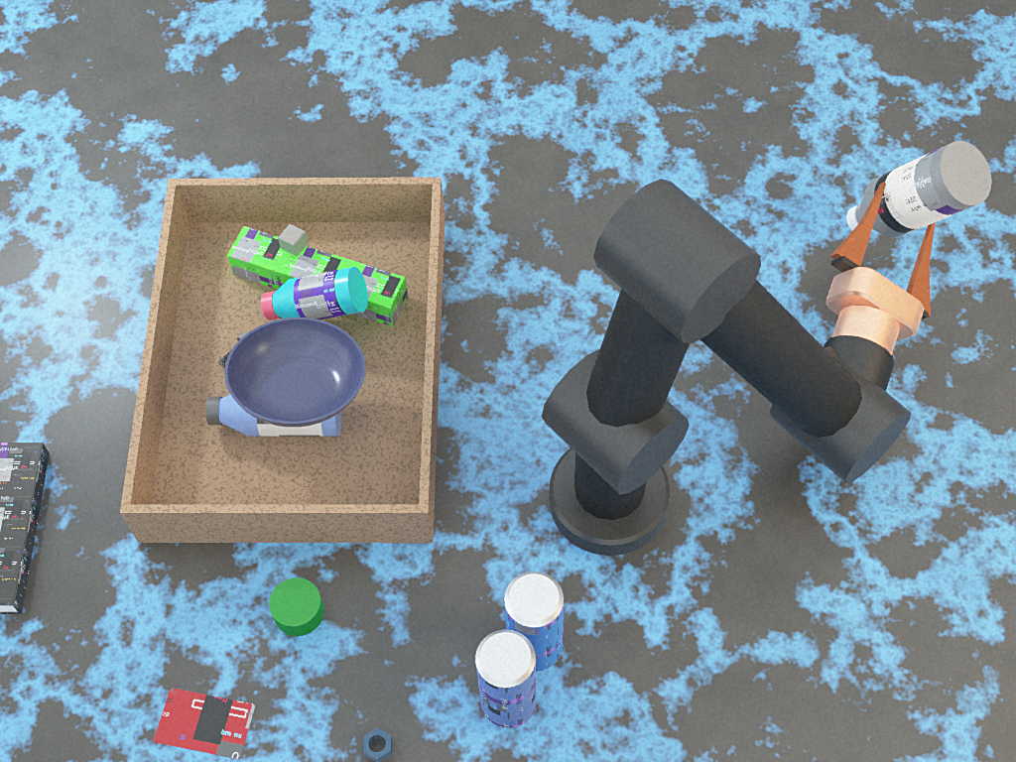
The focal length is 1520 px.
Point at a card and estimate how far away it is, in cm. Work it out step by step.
Location: (204, 723)
Endpoints: (162, 714), (247, 732)
Apparent size = √((247 − 162)² + (732 − 714)²) = 87 px
True size ≈ 8.5 cm
Depth = focal length × true size / apparent size = 1520 × 8.5 / 87 = 148.5 cm
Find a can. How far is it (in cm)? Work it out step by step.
Location: (507, 678)
Endpoints: (478, 679), (534, 678)
Apparent size = √((534 − 478)² + (679 − 678)²) = 56 px
True size ≈ 5.0 cm
Depth = focal length × true size / apparent size = 1520 × 5.0 / 56 = 135.7 cm
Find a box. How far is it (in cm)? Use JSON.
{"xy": [283, 266], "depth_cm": 165.2}
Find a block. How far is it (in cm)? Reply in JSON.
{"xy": [293, 240], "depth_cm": 164.0}
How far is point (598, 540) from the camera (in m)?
1.50
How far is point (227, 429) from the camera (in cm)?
160.4
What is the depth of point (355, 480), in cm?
157.1
